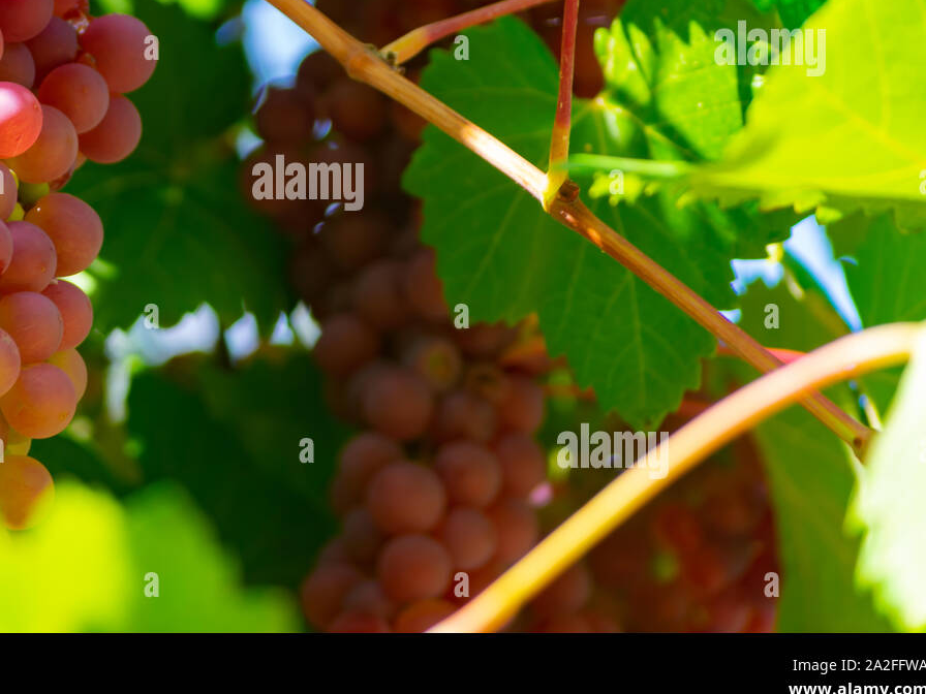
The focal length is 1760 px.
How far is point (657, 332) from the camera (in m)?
0.451
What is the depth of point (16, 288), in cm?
36.5
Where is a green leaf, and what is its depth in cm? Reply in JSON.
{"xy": [66, 572], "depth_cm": 25.4}
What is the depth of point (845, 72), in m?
0.296
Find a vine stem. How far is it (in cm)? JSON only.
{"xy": [676, 465], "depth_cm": 28.8}
